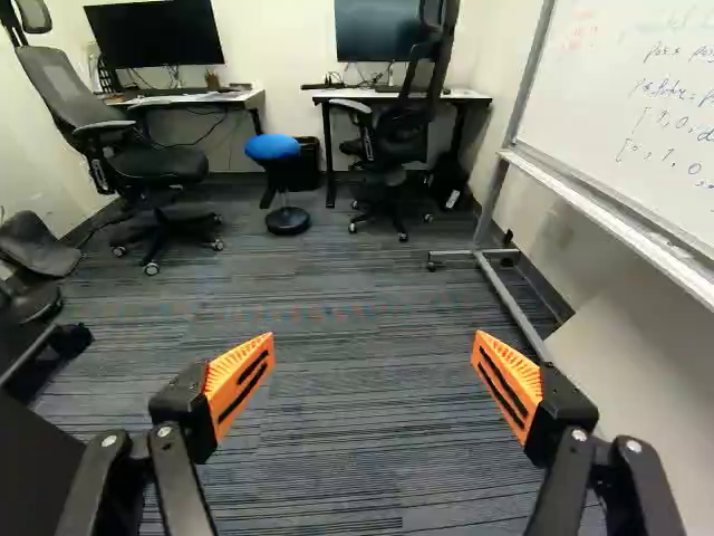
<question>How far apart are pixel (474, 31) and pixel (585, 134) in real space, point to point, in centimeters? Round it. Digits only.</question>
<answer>187</answer>
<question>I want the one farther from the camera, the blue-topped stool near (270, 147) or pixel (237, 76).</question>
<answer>pixel (237, 76)</answer>
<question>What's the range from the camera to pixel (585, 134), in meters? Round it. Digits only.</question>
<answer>0.80</answer>
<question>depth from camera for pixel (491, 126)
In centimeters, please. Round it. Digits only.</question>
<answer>187</answer>
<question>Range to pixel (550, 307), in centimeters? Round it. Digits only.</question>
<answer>135</answer>
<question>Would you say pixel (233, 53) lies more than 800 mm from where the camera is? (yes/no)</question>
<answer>yes</answer>
